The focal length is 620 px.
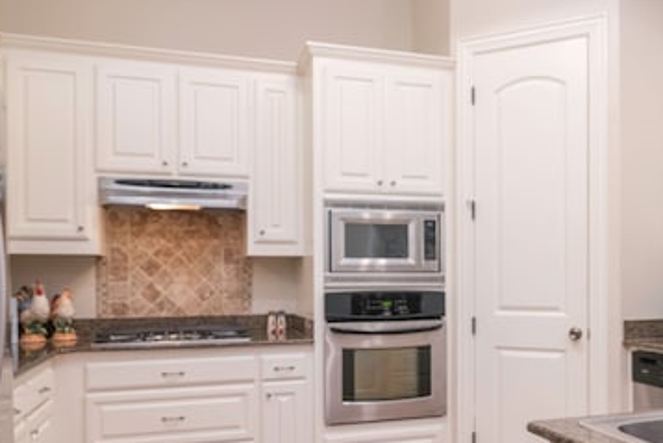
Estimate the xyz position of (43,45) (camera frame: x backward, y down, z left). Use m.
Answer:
(-3.46, -0.88, 1.44)

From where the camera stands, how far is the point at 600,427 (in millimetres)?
1235

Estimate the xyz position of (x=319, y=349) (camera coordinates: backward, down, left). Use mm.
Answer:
(-3280, 682, 57)

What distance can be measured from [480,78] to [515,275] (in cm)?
110

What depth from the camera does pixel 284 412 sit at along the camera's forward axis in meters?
3.21

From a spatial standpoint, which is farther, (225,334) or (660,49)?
(225,334)

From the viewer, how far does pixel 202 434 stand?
3115 mm

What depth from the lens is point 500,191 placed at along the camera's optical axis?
3.32m

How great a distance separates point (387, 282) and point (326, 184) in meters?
0.62

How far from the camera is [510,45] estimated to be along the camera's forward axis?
133 inches

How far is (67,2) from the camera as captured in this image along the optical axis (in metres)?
3.97

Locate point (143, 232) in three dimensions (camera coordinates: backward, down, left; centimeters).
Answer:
(-383, 8, 109)

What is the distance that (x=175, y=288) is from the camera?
3.83 meters

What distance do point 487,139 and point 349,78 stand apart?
2.71 ft

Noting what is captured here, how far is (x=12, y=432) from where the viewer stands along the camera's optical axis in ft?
5.73

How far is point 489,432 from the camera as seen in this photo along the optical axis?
3.22 meters

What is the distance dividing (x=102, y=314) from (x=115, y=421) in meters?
0.85

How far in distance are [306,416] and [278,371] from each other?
28 centimetres

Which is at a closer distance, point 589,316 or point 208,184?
point 589,316

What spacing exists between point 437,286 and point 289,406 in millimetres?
1030
